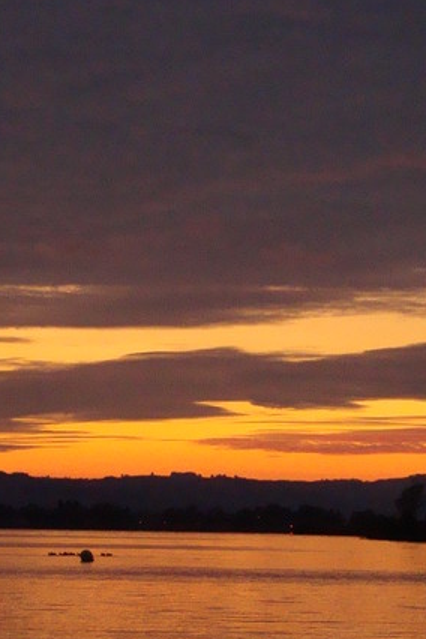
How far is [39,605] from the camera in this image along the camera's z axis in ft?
206

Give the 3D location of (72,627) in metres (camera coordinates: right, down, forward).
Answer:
(-4.92, 10.83, 49.50)

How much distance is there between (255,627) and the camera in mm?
50117

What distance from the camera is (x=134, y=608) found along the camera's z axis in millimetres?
61425

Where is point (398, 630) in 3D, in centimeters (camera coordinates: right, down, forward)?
(647, 1089, 4930)

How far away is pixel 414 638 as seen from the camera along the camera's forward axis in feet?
151

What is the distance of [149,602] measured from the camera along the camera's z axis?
218 ft

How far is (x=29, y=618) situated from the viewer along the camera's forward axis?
176 feet

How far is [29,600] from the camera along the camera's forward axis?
2618 inches

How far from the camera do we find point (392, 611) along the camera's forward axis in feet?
200

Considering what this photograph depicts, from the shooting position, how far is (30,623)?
169 feet

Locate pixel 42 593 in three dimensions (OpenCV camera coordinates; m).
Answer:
(-8.93, 14.38, 74.07)
